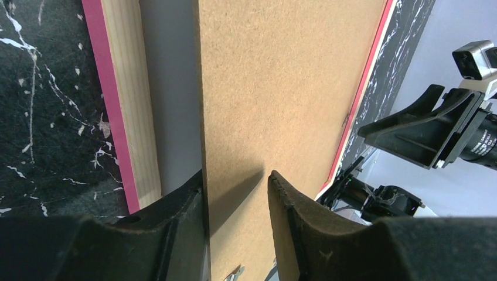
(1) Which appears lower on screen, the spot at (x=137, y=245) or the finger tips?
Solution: The spot at (x=137, y=245)
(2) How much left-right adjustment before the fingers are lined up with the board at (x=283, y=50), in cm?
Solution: Right 2 cm
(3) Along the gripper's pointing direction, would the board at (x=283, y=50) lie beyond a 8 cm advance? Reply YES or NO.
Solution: NO
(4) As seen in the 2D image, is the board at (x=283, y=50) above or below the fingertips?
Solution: Above
